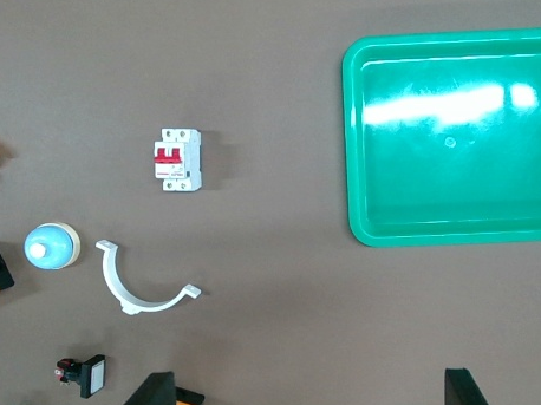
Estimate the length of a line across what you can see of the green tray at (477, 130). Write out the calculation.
Actual span ~ 26.0 cm
Opposite edges: (475, 32), (485, 241)
Span in pixels = sqrt((485 - 475)**2 + (241 - 32)**2) = 209 px
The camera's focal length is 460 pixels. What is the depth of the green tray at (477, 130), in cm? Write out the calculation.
Distance from the camera = focal length * actual span / span in pixels = 460 * 26.0 / 209 = 57.2 cm
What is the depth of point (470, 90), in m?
0.59
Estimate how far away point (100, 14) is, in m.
0.59
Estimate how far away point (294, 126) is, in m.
0.60
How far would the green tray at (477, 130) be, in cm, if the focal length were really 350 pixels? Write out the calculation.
Distance from the camera = focal length * actual span / span in pixels = 350 * 26.0 / 209 = 43.5 cm
